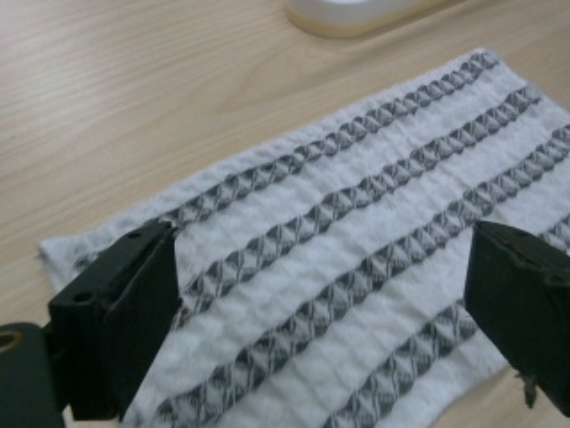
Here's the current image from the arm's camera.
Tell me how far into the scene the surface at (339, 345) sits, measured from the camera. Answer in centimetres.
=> It's roughly 15.0 centimetres from the lens.
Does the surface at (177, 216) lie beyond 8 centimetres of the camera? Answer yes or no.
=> Yes.
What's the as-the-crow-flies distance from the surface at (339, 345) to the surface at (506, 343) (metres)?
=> It's about 0.079 metres.
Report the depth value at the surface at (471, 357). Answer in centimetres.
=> Estimated at 15.0 centimetres.
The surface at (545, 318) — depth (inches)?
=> Its depth is about 2.7 inches.
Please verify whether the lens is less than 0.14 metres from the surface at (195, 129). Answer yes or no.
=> No.
